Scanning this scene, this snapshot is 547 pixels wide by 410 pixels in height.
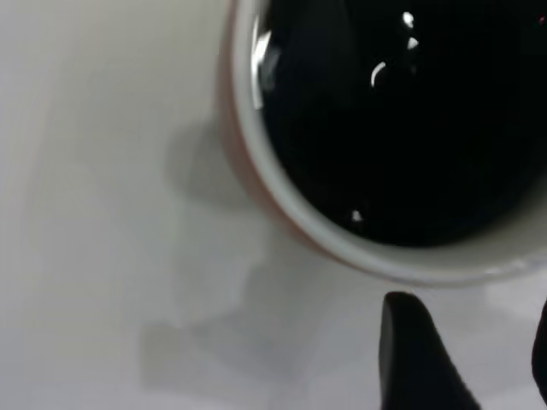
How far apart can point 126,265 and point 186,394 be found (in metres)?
0.055

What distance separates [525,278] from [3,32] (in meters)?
0.210

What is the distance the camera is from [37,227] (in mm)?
194

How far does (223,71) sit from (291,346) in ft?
0.349

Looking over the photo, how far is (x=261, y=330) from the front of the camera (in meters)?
0.201

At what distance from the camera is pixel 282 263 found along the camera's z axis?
0.198 metres

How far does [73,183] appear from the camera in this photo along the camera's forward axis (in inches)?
7.57

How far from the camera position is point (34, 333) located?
198mm

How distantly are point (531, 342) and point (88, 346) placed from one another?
0.169m

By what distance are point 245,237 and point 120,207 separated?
0.047 metres

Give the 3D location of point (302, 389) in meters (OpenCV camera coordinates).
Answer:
(0.009, 0.069, 0.204)

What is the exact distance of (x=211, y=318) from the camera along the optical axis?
0.199 metres

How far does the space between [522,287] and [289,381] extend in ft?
0.315

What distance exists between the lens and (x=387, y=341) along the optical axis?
0.331 feet

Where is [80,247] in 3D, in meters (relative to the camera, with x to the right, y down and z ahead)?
(-0.073, 0.013, 0.195)

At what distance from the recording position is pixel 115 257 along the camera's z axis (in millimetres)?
196

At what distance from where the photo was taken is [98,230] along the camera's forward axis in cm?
19.5

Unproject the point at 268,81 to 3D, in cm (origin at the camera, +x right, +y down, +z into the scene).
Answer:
(-0.4, -4.7, 18.8)
